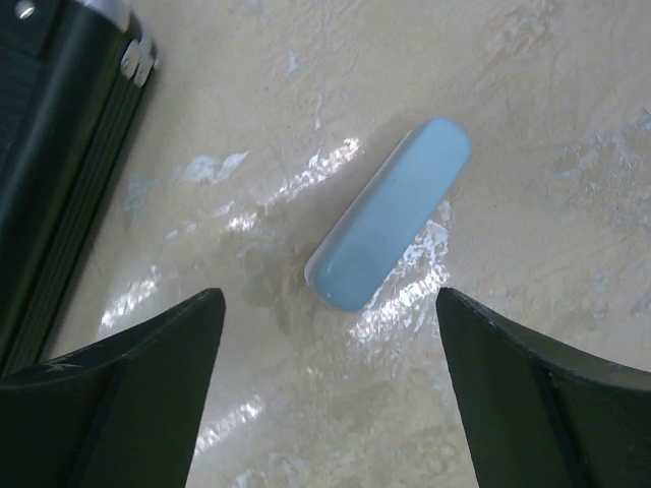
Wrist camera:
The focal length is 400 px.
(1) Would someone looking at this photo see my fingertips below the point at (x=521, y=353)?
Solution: no
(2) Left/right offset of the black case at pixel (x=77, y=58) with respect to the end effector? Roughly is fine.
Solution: 9 cm left
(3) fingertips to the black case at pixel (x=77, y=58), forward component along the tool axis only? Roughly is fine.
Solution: 7 cm
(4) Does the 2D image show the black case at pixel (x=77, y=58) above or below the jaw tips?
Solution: above
